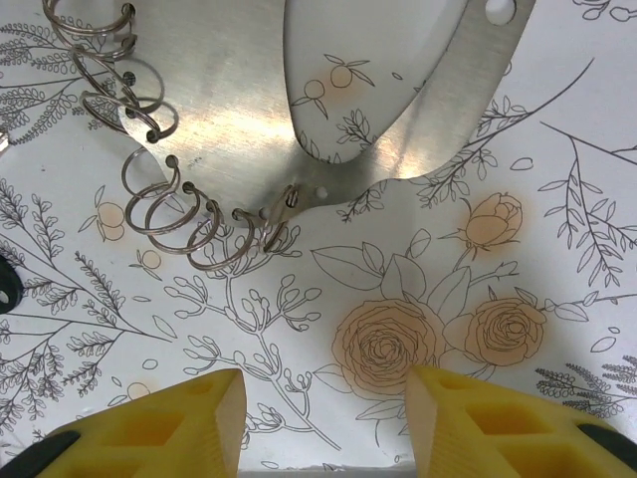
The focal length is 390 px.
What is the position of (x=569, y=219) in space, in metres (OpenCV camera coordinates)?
(0.080, -0.006, 0.124)

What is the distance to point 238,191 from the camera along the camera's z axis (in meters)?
0.129

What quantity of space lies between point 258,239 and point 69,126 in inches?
2.86

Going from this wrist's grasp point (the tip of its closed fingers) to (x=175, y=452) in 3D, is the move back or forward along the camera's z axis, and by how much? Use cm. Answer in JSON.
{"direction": "back", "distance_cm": 3.5}

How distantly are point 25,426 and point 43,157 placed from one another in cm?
10.9

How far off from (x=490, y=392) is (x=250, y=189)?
0.090 metres

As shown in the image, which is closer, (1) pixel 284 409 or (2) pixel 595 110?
(2) pixel 595 110

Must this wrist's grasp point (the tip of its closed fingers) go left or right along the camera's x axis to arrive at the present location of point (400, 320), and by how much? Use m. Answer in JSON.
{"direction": "right", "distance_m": 0.026}

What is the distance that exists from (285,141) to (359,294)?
2.23 inches

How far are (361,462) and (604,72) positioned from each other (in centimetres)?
15.7

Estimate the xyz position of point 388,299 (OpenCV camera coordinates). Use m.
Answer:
(0.023, 0.021, 0.134)

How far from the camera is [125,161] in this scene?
129 mm

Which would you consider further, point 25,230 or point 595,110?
point 25,230

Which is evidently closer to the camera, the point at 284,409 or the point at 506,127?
the point at 506,127

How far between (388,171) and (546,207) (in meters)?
0.052

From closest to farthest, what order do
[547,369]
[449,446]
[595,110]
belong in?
[449,446] → [595,110] → [547,369]

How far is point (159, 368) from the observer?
0.146m

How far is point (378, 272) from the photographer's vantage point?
5.20 inches

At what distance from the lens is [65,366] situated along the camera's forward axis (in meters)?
0.148

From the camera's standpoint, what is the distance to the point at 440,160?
12.2 cm

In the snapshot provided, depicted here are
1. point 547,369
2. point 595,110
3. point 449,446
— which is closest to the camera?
point 449,446

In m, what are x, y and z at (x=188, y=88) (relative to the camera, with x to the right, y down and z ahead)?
(-0.042, -0.048, 0.122)

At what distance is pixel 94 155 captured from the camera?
5.08 inches

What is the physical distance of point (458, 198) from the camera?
0.125m

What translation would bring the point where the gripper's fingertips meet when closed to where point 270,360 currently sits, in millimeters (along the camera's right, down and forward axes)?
(-20, 9, 49)

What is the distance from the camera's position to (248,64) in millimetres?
119

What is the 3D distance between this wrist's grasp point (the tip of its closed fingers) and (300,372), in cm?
5.2
